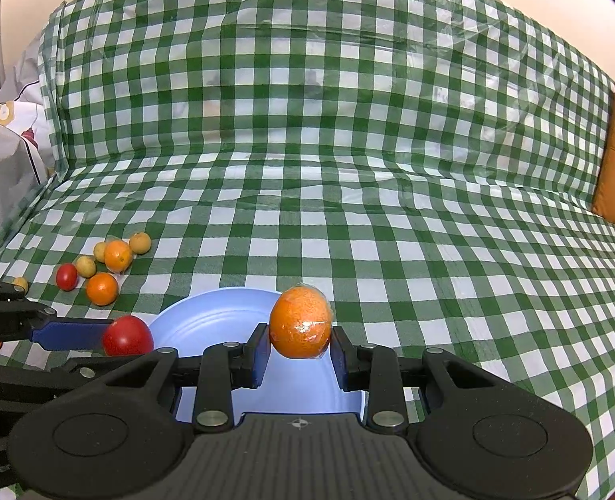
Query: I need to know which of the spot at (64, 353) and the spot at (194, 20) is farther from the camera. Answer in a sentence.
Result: When the spot at (64, 353) and the spot at (194, 20) are compared by camera distance, the farther is the spot at (194, 20).
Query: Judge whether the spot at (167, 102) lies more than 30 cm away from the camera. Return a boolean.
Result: True
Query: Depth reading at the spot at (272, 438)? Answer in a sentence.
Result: The estimated depth of the spot at (272, 438) from the camera is 4.9 cm.
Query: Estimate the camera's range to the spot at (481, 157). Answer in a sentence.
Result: From where the picture was taken, the spot at (481, 157) is about 53.5 cm away.
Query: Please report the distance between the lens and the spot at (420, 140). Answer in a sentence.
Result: Looking through the camera, the spot at (420, 140) is about 53.2 cm away.
